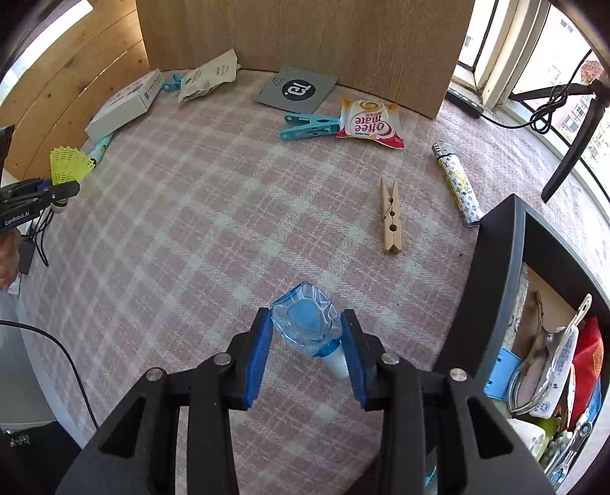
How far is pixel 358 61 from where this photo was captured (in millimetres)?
180

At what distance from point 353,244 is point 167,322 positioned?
0.166 metres

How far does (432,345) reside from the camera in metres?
0.145

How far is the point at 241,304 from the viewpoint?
0.552ft

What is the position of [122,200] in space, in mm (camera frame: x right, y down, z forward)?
(-222, -66, 216)

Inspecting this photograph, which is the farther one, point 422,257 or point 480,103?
point 480,103

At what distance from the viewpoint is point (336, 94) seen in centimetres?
22.2

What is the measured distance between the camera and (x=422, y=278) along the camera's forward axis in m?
0.161

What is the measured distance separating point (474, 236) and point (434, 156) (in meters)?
0.088

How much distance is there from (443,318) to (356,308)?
0.069m

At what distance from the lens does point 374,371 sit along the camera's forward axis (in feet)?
0.239

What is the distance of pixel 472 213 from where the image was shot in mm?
164

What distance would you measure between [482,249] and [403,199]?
3.12 inches

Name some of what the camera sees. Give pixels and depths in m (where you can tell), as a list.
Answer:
- small blue bottle [307,324]: 0.114 m
- black box [500,274]

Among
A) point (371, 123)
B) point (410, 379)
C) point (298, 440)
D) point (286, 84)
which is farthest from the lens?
point (286, 84)

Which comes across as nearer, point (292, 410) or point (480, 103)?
point (292, 410)

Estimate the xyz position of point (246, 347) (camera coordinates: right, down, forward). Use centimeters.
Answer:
(-2.3, 3.6, 8.4)

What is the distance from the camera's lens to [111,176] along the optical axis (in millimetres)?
235
